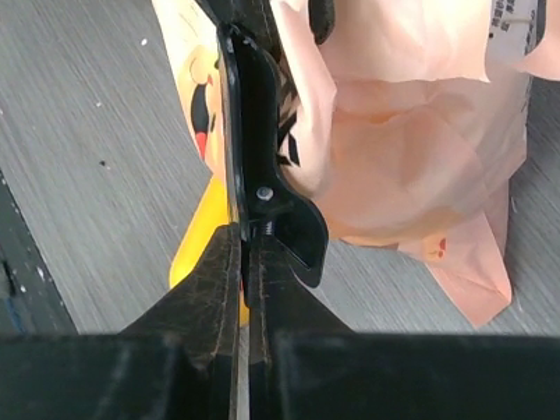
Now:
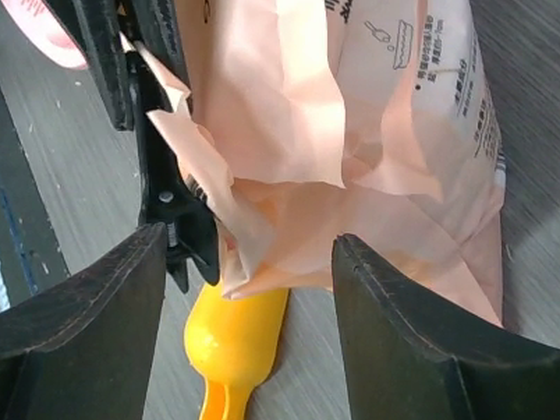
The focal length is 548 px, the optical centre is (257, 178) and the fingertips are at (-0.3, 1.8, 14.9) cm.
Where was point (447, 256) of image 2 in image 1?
[476, 208]
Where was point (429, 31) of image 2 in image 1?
out of view
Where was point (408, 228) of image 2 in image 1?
[462, 182]
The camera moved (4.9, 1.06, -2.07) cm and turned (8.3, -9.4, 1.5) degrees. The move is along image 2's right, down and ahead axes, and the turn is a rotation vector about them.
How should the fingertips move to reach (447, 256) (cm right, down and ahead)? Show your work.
In image 1: (476, 208)
Lens distortion: small
Without the rotation = (476, 208) rotated by (-8.3, 9.4, -1.5) degrees = (596, 287)
Shift in x = 596 − 447 = 149 px
Pixels from centre = 596 − 257 = 339 px
Depth = (focal length × move right − pixels from centre × move ahead) / shift = (548 × 4.9 − 339 × (-2.07)) / 149 = (2685.2 − (-701.73)) / 149 = 3386.93 / 149 = 22.7 cm
Right of the camera = (x − centre x) × depth / focal length = (447 − 257) × 22.7 / 548 = 7.9 cm
Down from the camera = (y − centre y) × depth / focal length = (256 − 178) × 22.7 / 548 = 3.2 cm
From the fingertips = (right, down, depth) − fingertips = (7.9, 3.2, 22.7) − (-0.3, 1.8, 14.9) = (8.2, 1.4, 7.8) cm
Between the fingers? no
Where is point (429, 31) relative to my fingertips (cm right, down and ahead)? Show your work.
In image 1: out of view, so can't triangulate
Depth by eye ≈ 18.7 cm
Right of the camera = (x − centre x) × depth / focal length = (429 − 257) × 18.7 / 548 = 5.9 cm
Down from the camera = (y − centre y) × depth / focal length = (31 − 178) × 18.7 / 548 = -5.0 cm
From the fingertips = (right, down, depth) − fingertips = (5.9, -5.0, 18.7) − (-0.3, 1.8, 14.9) = (6.2, -6.8, 3.8) cm
Between the fingers? no
